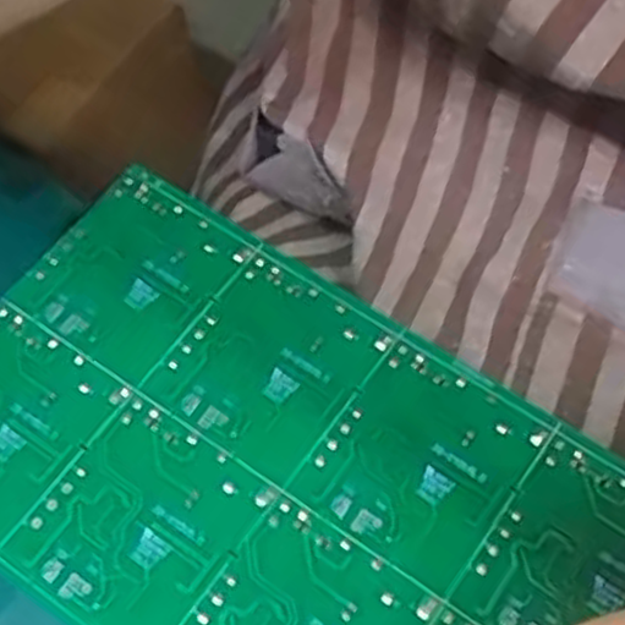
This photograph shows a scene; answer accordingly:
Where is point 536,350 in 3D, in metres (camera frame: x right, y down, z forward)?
(0.066, 0.012, 0.266)

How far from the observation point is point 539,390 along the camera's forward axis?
262mm

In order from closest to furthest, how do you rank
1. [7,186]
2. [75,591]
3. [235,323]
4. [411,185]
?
[75,591] < [235,323] < [7,186] < [411,185]

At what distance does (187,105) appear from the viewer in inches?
39.37

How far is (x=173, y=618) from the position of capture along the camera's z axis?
197 millimetres

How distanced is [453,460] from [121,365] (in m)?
0.087

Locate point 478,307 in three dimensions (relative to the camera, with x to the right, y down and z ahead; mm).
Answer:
(51, -1, 277)

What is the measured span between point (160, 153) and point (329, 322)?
2.620 feet

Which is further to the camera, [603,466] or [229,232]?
[229,232]

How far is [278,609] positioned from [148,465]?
4.8 cm

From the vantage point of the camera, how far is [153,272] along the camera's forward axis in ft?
0.795

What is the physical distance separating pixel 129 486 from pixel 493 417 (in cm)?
9.1

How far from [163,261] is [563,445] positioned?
0.377 ft

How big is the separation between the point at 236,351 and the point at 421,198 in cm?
9.7

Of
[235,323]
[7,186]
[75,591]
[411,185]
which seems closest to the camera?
[75,591]

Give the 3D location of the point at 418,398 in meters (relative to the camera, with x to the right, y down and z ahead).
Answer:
(0.027, 0.022, 0.225)

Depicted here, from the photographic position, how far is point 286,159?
306mm

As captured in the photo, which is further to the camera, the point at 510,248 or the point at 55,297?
the point at 510,248

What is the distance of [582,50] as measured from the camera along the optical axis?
0.206m

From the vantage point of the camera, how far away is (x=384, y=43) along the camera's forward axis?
0.295 m

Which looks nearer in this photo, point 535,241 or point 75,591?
point 75,591

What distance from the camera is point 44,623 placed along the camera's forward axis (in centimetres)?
20.7

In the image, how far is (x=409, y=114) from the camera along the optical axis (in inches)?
11.76
